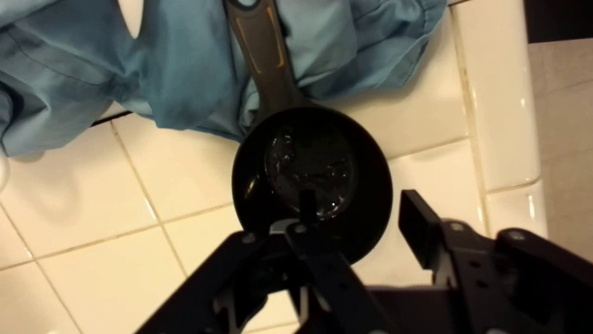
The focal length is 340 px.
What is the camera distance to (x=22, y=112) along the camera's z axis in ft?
0.618

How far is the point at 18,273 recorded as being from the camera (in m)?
0.270

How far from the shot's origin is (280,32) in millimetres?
146

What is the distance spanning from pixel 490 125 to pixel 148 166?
0.226m

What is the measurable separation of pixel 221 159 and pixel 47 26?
115 millimetres

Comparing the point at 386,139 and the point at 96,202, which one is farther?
the point at 96,202

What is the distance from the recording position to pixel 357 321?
0.074 m

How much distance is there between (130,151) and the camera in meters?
0.234

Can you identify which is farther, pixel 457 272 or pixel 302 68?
pixel 302 68

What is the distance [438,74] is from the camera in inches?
8.01

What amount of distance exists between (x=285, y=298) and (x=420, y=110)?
169mm

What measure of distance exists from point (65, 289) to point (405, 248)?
267mm

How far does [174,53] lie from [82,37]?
46 millimetres

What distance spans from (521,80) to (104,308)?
13.41 inches

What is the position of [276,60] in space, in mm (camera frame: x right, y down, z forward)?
(-10, -49, 154)

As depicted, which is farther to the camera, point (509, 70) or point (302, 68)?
point (509, 70)

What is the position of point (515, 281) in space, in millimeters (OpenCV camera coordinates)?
(74, 38, 116)

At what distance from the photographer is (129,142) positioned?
0.759 ft

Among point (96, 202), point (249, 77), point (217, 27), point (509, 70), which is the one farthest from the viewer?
point (96, 202)

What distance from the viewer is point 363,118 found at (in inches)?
8.47

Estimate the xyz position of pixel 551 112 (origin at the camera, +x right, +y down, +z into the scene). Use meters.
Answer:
(0.615, -0.140, 0.829)

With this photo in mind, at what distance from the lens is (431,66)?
0.663 ft

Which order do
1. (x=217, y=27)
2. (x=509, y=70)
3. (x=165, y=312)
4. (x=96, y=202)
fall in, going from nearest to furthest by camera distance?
(x=165, y=312) → (x=217, y=27) → (x=509, y=70) → (x=96, y=202)
